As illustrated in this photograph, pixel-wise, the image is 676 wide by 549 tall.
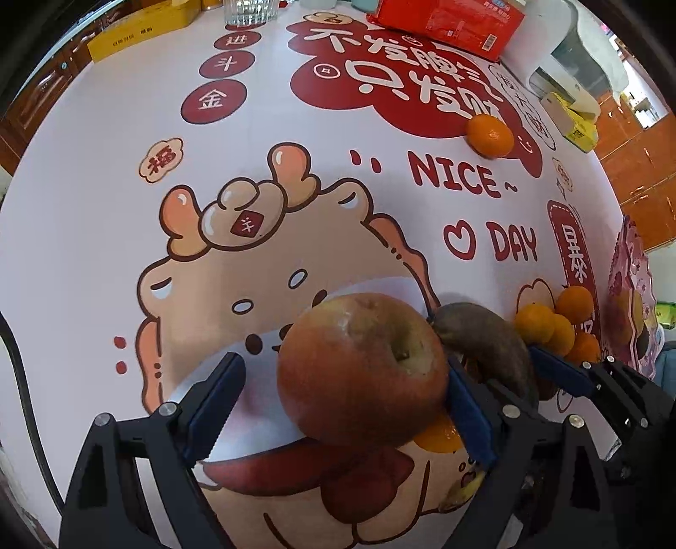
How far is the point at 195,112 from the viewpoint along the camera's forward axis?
0.481 ft

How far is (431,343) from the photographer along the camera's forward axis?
0.308 feet

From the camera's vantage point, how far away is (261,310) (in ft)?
0.42

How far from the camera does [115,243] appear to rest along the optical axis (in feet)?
0.39

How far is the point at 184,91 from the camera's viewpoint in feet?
0.49

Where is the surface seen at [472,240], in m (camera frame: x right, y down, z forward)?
(0.098, -0.034, 0.167)

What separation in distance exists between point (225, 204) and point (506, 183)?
23.8cm

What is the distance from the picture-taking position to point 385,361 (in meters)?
0.08

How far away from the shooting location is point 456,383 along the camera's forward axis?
0.294ft

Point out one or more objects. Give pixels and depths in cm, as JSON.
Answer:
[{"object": "large red-and-yellow apple", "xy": [362, 370], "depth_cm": 8.0}]

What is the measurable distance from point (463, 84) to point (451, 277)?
282mm

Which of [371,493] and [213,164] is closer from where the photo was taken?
[371,493]

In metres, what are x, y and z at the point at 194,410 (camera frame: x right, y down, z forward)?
(-0.047, 0.041, 0.070)

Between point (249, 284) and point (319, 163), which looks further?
point (319, 163)

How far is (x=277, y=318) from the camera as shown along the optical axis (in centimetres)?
13.0

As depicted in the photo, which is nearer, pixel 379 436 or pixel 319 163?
pixel 379 436

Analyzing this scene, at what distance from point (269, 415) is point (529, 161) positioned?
1.165 ft

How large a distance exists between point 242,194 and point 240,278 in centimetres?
5.2
